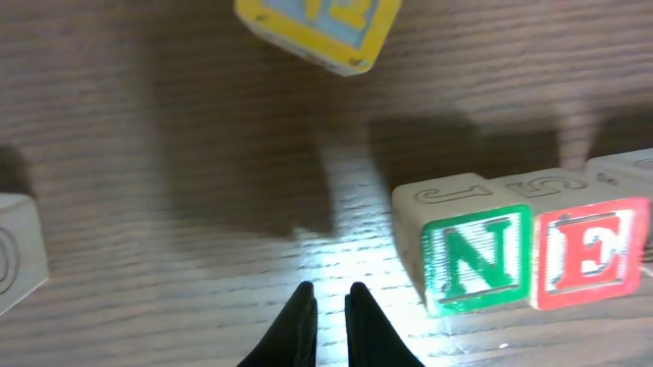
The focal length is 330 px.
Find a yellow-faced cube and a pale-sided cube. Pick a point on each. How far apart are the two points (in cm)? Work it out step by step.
Yellow-faced cube: at (332, 31), depth ≈ 6.8 cm
Pale-sided cube: at (590, 220), depth ≈ 8.3 cm
Offset in the image plane ≈ 7.7 cm
Depth offset = 8.3 - 6.8 = 1.5 cm
Total distance = √(offset in the image plane² + depth offset²) = √(7.7² + 1.5²) = 7.8 cm
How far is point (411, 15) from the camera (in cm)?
9.6
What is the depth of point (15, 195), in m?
0.10
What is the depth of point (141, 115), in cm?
9.8
